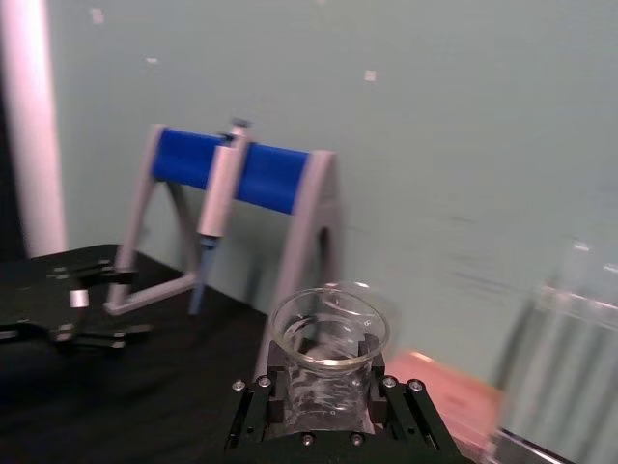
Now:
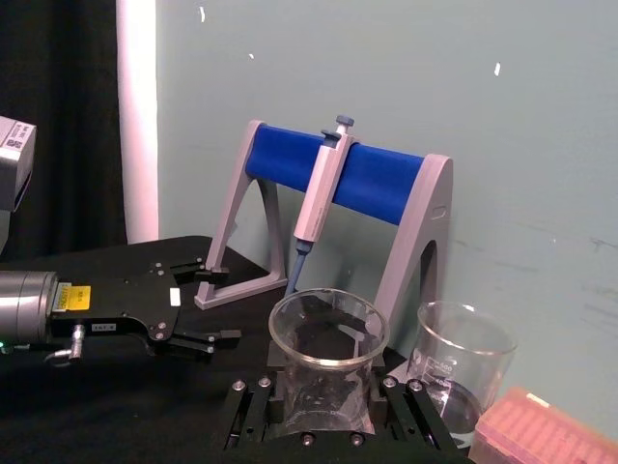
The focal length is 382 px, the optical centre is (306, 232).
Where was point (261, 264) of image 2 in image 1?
[175, 266]
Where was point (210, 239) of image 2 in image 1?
[119, 245]
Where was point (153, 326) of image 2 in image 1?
[53, 328]
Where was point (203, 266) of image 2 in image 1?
[109, 268]
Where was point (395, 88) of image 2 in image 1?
[287, 92]
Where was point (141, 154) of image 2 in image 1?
[37, 162]
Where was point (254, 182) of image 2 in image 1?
[162, 185]
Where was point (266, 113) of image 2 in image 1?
[170, 117]
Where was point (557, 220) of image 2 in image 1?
[424, 203]
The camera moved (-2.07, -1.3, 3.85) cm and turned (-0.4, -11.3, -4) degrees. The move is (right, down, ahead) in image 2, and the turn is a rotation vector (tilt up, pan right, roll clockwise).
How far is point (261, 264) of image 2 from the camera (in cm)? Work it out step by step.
Same point in image 1: (175, 266)
Lens distortion: small
With the camera's turn undone = (175, 266) rotated by (0.4, 11.3, 4) degrees = (253, 256)
Disparity in x = 253 - 261 = -8 px, too small to triangulate
Depth ≈ 73.4 cm
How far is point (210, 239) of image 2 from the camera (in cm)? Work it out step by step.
Same point in image 1: (119, 245)
Lens distortion: small
With the camera's turn undone = (119, 245) rotated by (0.4, 11.3, 4) degrees = (205, 232)
Disparity in y = 232 - 239 = -7 px, too small to triangulate
Depth ≈ 83.2 cm
